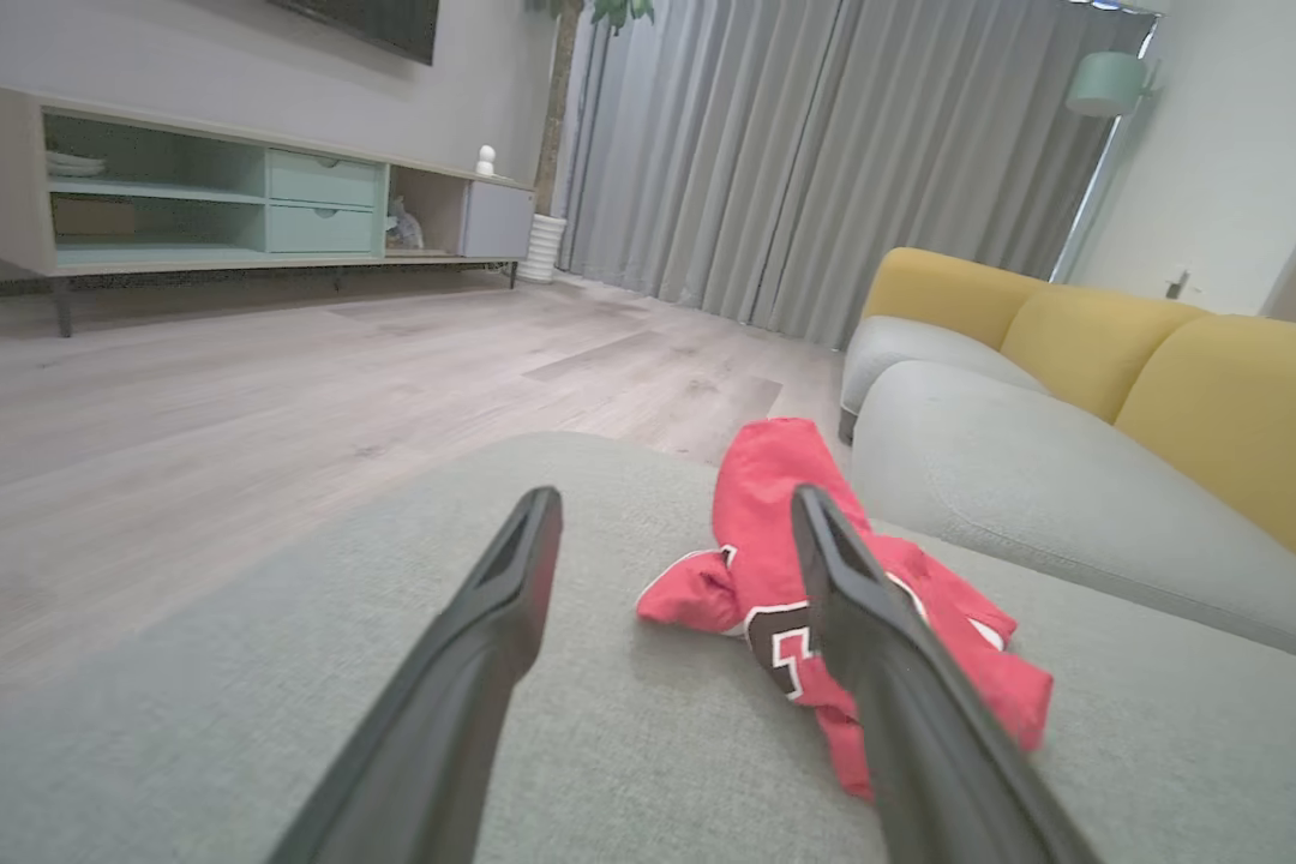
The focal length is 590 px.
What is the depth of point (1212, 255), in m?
1.781
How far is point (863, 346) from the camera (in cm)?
205.5
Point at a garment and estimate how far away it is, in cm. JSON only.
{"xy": [727, 592], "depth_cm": 26.3}
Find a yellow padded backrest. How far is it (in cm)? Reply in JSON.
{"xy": [1288, 409], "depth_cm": 94.0}
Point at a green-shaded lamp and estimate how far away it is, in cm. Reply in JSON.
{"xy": [1107, 91], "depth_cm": 246.0}
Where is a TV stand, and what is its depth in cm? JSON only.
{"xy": [216, 196], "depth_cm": 148.0}
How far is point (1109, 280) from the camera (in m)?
2.446
